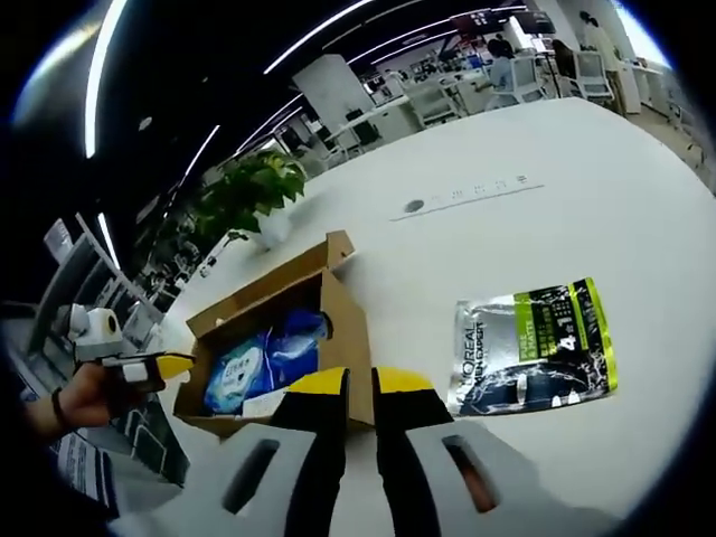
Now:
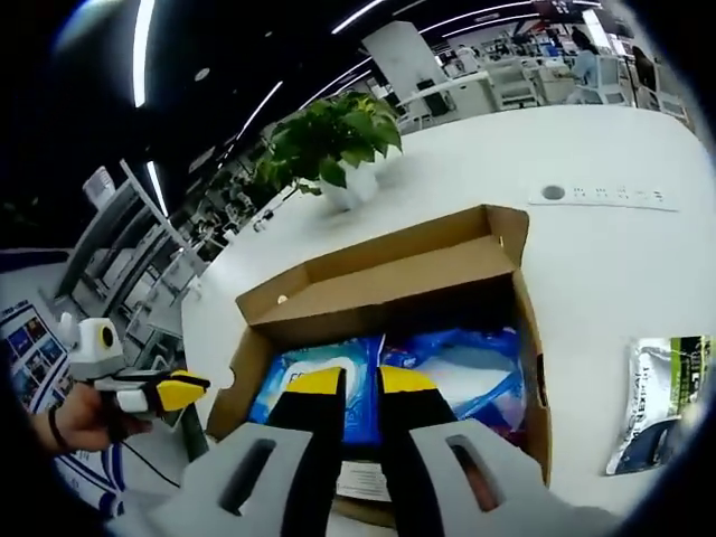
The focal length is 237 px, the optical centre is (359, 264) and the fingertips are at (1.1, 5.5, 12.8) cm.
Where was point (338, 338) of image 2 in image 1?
[248, 336]
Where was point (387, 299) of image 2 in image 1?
[262, 301]
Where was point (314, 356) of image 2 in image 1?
[239, 353]
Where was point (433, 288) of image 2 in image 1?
[282, 290]
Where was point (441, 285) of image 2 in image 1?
[286, 287]
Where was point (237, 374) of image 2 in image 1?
[192, 372]
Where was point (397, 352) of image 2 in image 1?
[276, 336]
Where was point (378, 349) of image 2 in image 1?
[266, 337]
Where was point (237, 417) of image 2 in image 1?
[196, 405]
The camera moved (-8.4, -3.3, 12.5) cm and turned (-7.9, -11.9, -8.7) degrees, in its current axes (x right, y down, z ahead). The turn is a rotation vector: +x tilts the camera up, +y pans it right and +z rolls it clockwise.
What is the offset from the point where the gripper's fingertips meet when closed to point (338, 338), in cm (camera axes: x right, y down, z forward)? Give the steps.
Match in image 1: (248, 336)
Lens distortion: too large to triangulate
Depth by eye: about 22.8 cm
Right of the camera: about -2.1 cm
Down from the camera: about 7.4 cm
From the fingertips = (right, down, depth) - fingertips = (-2.1, 7.4, 22.8) - (1.1, 5.5, 12.8) = (-3.2, 1.9, 10.0) cm
Between the fingers? no
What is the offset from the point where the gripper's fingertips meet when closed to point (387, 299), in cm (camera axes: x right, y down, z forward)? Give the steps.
Match in image 1: (262, 301)
Lens distortion: too large to triangulate
Depth by eye: about 17.9 cm
Right of the camera = (x - centre x) * depth / focal length = (387 - 359) * 17.9 / 237 = 2.1 cm
Down from the camera = (y - centre y) * depth / focal length = (299 - 264) * 17.9 / 237 = 2.6 cm
From the fingertips = (right, down, depth) - fingertips = (2.1, 2.6, 17.9) - (1.1, 5.5, 12.8) = (1.0, -2.9, 5.1) cm
Between the fingers? no
